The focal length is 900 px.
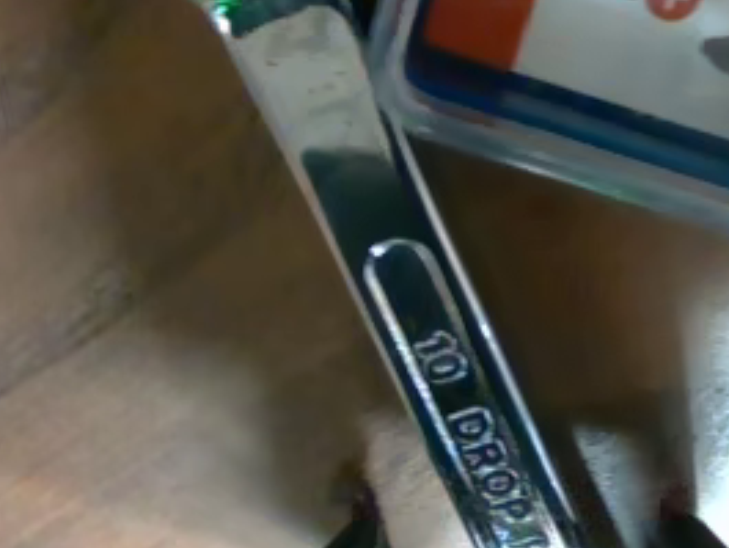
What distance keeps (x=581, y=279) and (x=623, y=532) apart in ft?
0.101

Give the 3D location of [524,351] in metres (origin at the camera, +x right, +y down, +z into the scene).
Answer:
(0.016, 0.007, 0.085)

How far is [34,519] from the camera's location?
10.4 centimetres

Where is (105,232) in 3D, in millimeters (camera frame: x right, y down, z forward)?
(-23, -4, 86)

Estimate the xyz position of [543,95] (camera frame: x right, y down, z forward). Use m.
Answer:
(0.014, -0.014, 0.070)

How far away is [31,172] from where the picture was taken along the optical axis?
0.085 m

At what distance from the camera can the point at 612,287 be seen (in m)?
0.081

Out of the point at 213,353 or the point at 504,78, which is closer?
the point at 504,78

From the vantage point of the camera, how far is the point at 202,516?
10.0 cm

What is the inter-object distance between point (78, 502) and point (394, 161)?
55 millimetres

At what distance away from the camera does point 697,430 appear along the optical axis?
86 mm

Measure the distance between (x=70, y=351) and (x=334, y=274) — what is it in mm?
28

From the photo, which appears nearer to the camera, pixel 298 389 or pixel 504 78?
pixel 504 78

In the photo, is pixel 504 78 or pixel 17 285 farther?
pixel 17 285

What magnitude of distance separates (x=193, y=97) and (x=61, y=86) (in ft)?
0.037

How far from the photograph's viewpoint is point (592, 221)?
0.256 feet

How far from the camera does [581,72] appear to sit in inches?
2.73

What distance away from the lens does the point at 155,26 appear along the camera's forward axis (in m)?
0.077

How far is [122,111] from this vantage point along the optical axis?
8.1 cm

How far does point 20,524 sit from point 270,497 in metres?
0.028

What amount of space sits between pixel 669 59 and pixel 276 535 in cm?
6.5
